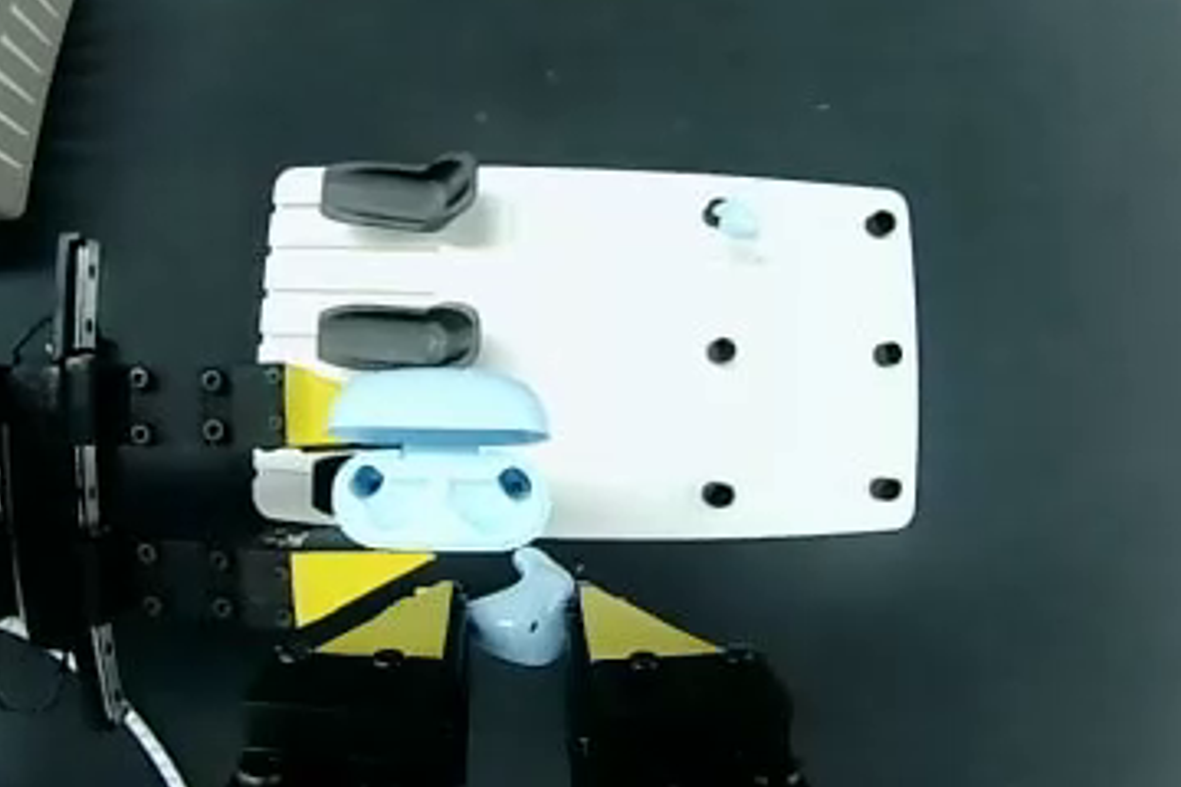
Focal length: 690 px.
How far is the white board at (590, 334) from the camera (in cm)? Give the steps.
Physical span: about 15.7 cm
Endpoints: (584, 537), (596, 173)
Span in the image = sqrt((596 - 584)^2 + (537 - 173)^2) = 364 px
Depth = focal length * physical span / span in the image = 690 * 15.7 / 364 = 29.8 cm
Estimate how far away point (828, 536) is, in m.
0.28
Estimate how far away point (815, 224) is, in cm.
29.2
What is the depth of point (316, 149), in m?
0.32
